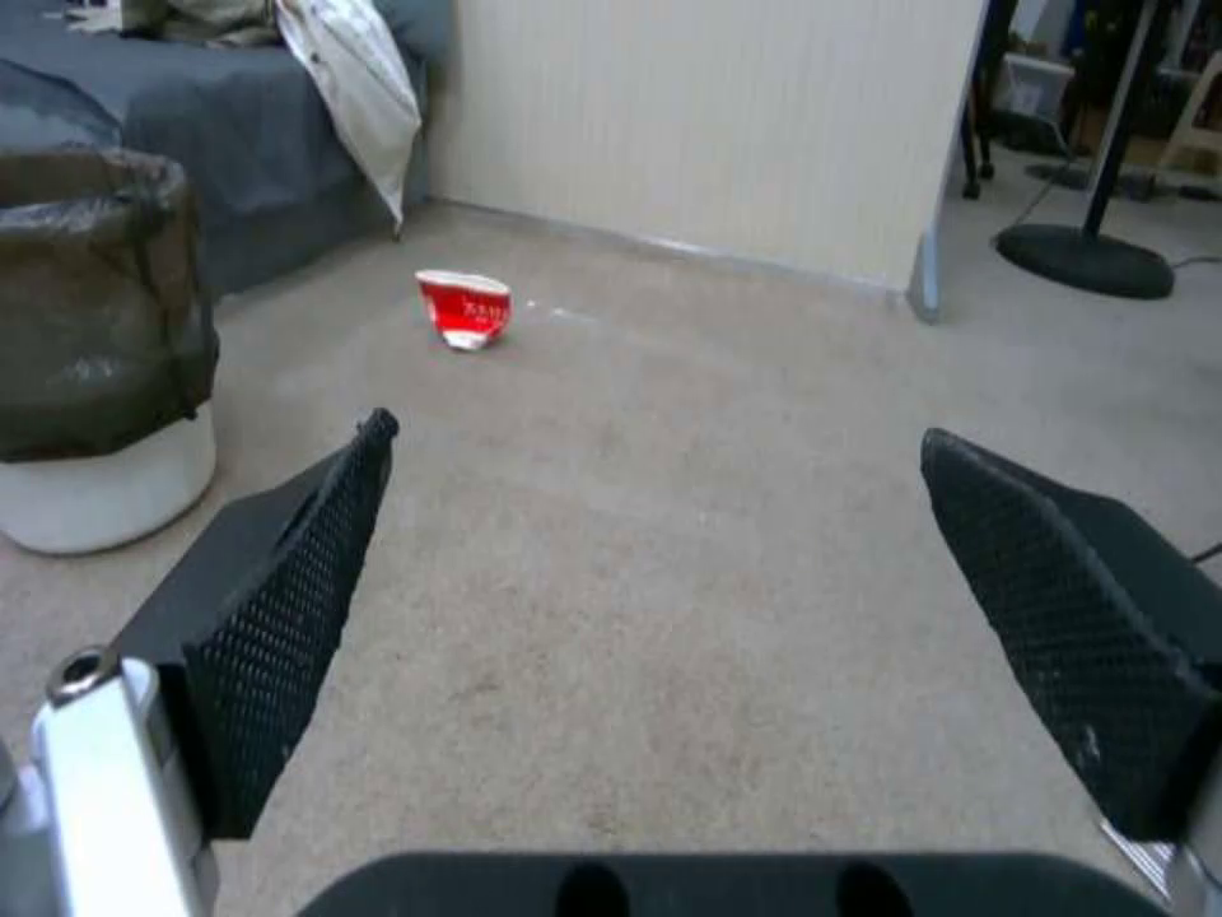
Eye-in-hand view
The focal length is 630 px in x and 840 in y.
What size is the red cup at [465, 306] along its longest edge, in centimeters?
14.4
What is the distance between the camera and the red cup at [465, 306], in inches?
39.4
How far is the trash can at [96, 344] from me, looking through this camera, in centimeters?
54.8
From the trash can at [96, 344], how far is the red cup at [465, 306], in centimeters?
51.5
